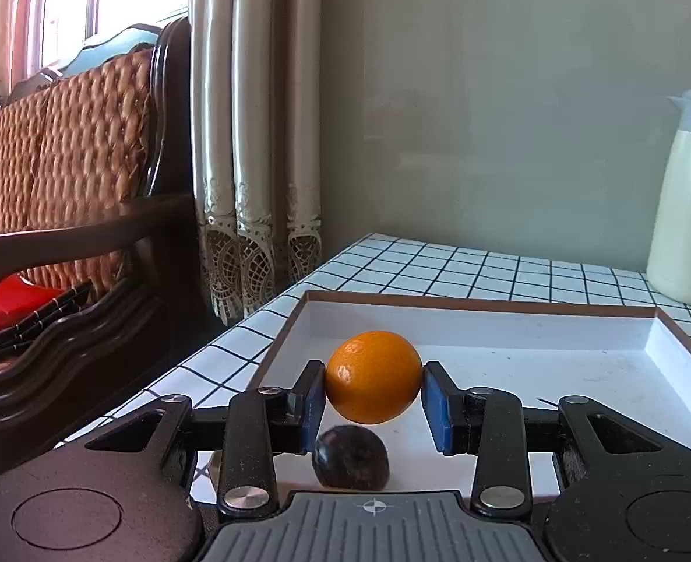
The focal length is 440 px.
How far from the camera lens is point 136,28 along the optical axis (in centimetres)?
74.5

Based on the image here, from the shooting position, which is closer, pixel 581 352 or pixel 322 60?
pixel 581 352

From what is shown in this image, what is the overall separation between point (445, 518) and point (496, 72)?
65.0 cm

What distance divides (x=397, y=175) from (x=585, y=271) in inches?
13.04

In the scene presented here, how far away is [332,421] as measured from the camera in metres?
0.292

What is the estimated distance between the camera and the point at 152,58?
66.4cm

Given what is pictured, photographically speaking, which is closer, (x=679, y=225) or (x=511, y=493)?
(x=511, y=493)

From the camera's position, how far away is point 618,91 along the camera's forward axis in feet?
1.622

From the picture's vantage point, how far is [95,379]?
601 mm

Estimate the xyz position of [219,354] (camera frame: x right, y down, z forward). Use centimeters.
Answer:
(-11.2, 6.5, 37.3)

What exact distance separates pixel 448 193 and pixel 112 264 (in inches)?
23.61

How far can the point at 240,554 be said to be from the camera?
0.050 meters

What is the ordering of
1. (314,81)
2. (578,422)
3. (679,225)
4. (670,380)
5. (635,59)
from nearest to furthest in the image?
(578,422) → (670,380) → (679,225) → (635,59) → (314,81)

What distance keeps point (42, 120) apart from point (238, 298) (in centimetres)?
79.4

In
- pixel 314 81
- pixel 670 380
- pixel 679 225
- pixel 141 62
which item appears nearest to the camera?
pixel 670 380

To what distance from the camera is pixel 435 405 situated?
4.52 inches

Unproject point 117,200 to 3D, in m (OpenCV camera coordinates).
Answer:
(-0.415, -0.141, 0.707)

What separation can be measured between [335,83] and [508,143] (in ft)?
0.993

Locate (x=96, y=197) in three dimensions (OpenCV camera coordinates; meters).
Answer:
(-0.487, -0.157, 0.738)

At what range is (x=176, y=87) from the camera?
2.192ft

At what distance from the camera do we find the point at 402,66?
62.4 centimetres

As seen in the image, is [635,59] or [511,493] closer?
[511,493]
